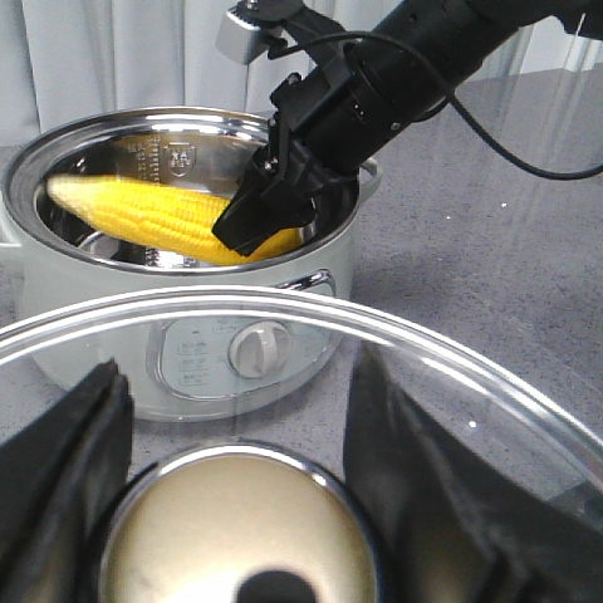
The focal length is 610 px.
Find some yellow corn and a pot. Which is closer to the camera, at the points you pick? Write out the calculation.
Yellow corn: pixel (151, 215), depth ≈ 41.4 cm
Pot: pixel (39, 251), depth ≈ 34.8 cm
Depths: 34.8 < 41.4
Closer to the camera: pot
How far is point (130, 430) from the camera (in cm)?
11.6
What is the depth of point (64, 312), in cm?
18.7
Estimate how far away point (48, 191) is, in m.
0.428
